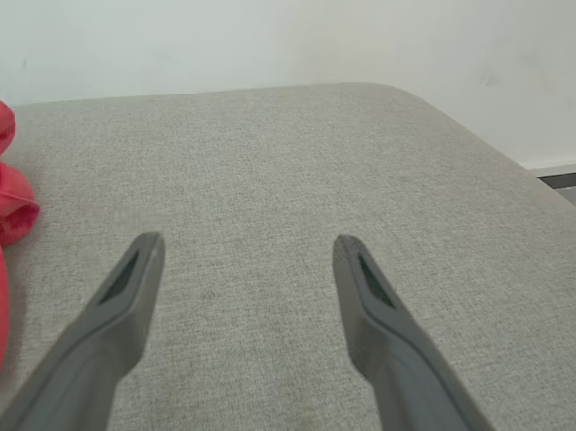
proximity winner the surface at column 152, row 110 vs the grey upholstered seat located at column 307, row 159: the grey upholstered seat located at column 307, row 159
